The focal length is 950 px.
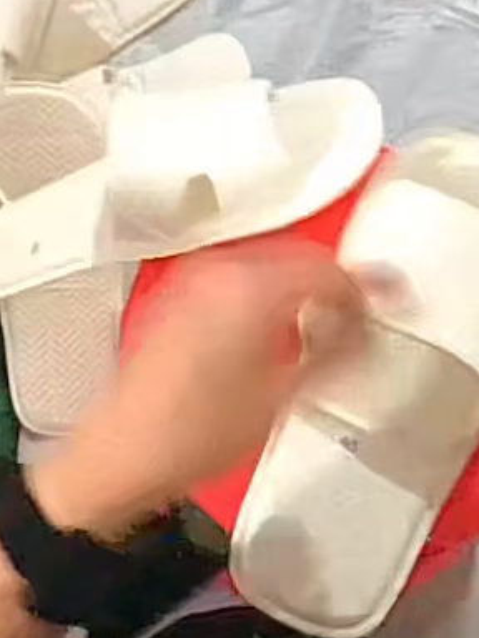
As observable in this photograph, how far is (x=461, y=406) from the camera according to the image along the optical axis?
0.481 metres

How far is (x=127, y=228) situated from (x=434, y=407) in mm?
189

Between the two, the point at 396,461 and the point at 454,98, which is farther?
the point at 454,98

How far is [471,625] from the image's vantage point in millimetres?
734

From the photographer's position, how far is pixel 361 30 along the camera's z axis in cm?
87.1

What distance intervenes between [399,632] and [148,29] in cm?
56.5

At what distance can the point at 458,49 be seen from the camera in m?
0.864

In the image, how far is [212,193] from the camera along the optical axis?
19.71 inches

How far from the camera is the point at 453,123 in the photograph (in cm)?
83.8

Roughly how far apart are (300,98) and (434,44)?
414 mm

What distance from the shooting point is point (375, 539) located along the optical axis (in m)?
0.477

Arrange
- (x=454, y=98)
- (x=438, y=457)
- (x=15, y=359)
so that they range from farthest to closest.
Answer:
1. (x=454, y=98)
2. (x=15, y=359)
3. (x=438, y=457)

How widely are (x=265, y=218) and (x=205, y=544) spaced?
195 mm

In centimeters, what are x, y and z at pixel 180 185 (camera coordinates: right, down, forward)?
(-3.1, -7.1, 49.9)

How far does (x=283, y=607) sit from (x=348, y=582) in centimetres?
3.5

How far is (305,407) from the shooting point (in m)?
0.510

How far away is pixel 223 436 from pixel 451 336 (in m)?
0.164

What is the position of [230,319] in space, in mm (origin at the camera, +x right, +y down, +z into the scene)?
(-3, 0, 341)

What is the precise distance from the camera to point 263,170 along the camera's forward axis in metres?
0.492

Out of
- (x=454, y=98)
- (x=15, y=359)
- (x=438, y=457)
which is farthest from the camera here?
(x=454, y=98)

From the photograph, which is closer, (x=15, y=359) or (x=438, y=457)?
(x=438, y=457)

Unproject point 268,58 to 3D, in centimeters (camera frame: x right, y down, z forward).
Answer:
(2.6, -23.6, 86.6)
